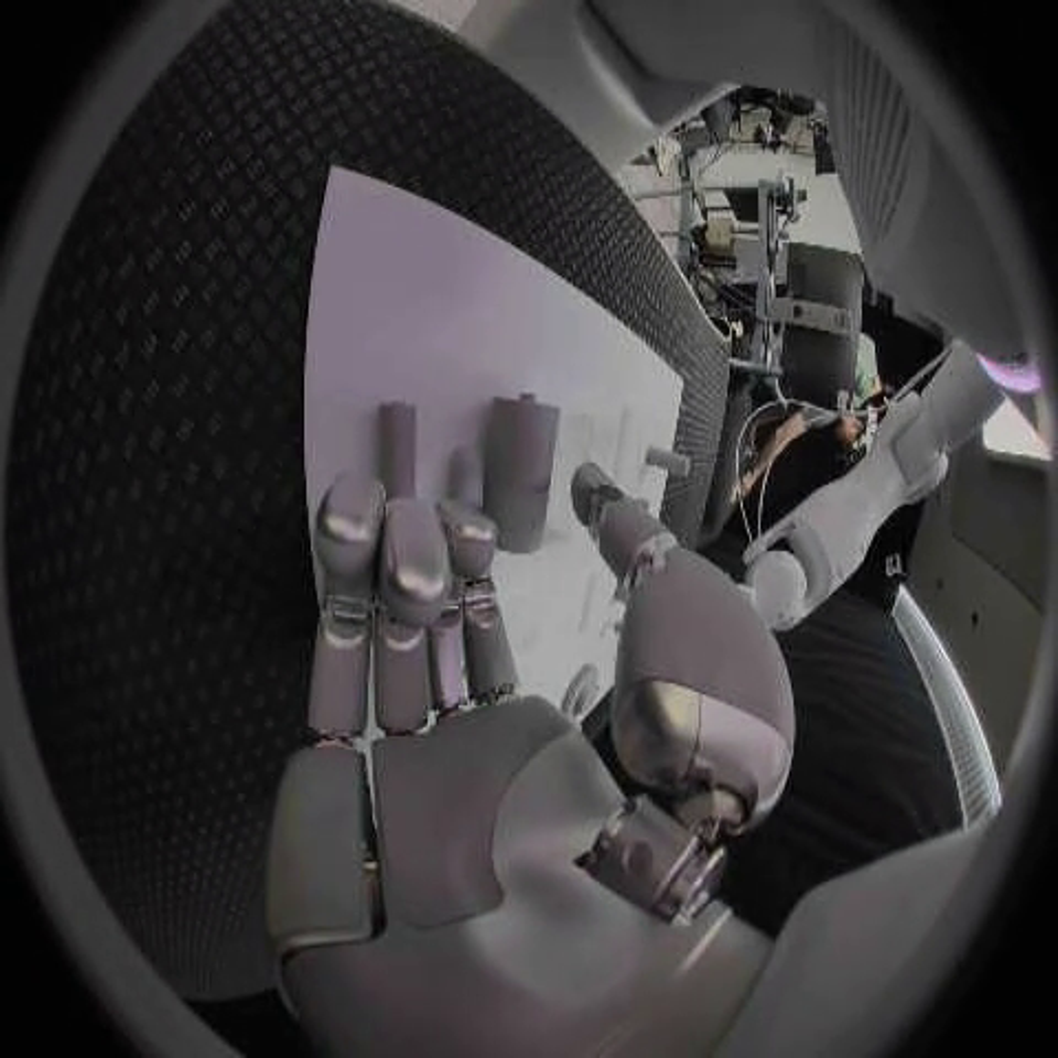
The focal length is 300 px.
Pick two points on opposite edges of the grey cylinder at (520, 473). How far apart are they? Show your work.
Physical size ~ 3.3 cm
Edges: (485, 469), (550, 477)
Size in the image = sqrt((550 - 485)**2 + (477 - 469)**2) = 65 px
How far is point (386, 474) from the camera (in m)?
0.11
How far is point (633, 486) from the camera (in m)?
0.28
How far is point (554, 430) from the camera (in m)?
0.14
